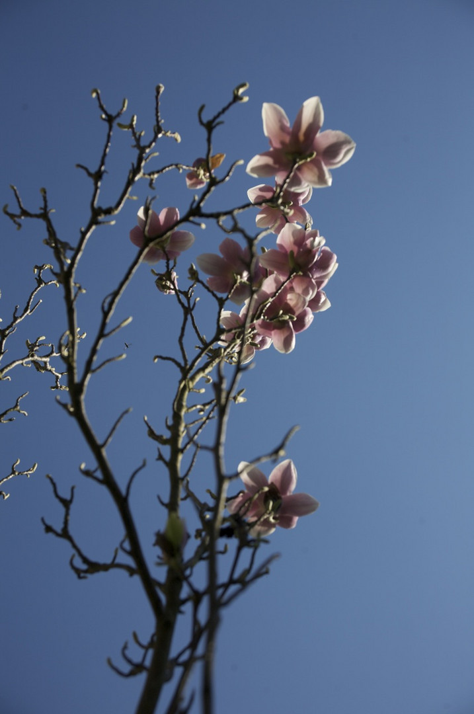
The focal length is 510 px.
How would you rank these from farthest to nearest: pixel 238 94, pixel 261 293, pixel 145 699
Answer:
1. pixel 261 293
2. pixel 238 94
3. pixel 145 699

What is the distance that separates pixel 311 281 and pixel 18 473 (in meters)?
1.11

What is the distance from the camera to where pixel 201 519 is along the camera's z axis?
734 millimetres

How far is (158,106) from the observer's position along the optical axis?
985 mm

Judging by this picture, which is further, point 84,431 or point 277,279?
point 277,279

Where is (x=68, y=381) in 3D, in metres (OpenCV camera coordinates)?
(-0.24, 0.04, 0.74)

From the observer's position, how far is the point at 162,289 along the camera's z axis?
1.22 metres

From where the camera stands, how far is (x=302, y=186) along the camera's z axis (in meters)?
0.99

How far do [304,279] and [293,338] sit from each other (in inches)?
5.1

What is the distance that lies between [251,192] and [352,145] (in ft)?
1.05

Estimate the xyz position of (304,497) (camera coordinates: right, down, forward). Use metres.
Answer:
(0.12, 0.26, 0.94)

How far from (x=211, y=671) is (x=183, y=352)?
2.20ft

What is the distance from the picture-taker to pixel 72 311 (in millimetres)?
766

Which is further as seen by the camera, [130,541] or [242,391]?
[242,391]

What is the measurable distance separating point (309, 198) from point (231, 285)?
29 centimetres

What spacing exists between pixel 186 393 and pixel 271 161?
0.48m

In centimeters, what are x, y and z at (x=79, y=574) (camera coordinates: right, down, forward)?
(-26, 35, 84)

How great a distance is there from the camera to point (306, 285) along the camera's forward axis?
3.51 feet

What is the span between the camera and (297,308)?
3.60 ft

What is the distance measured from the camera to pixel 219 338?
1080 millimetres

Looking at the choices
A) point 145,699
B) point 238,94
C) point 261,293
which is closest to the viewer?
point 145,699

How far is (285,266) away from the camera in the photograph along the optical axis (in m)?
1.08

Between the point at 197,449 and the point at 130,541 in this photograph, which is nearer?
the point at 130,541
